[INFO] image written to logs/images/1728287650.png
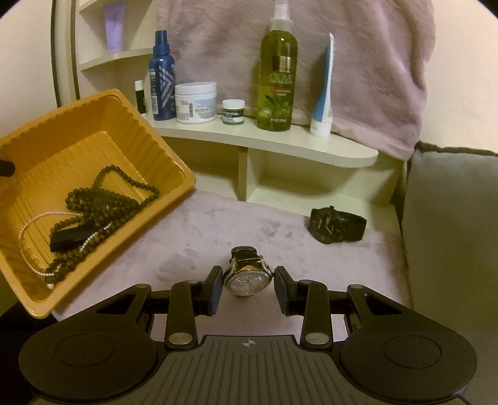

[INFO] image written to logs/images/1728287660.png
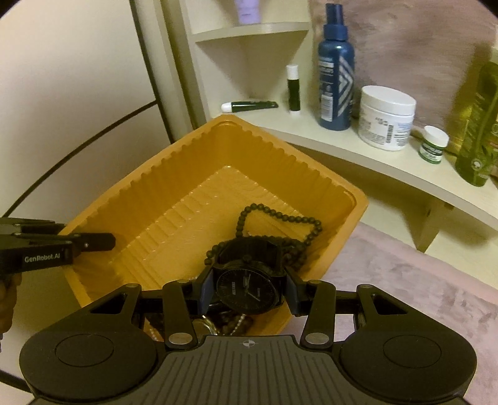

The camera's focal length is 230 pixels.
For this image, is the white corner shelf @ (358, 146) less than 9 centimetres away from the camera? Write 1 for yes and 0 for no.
0
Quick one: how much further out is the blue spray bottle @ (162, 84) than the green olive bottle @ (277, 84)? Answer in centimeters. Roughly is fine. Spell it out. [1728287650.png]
Five centimetres.
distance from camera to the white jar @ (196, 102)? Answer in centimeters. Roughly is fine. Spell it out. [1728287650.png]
Twenty-nine centimetres.
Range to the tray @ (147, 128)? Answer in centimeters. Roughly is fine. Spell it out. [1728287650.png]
Twenty-nine centimetres.
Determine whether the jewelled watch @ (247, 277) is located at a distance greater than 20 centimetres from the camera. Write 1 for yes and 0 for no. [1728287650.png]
0
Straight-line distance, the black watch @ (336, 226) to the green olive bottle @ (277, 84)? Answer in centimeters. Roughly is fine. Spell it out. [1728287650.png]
Eighteen centimetres.
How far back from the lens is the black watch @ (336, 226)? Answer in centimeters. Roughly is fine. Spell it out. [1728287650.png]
Twenty-four centimetres.
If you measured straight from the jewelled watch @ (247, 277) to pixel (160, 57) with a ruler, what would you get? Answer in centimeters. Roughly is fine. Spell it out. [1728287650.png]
Thirty-three centimetres.
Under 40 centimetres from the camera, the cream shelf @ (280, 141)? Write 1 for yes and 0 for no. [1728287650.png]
1
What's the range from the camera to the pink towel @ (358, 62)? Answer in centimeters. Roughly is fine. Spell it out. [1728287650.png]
Twenty-two centimetres.
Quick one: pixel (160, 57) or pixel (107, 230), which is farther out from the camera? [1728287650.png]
Pixel (160, 57).
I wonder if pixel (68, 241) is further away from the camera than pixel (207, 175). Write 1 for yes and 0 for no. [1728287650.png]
0
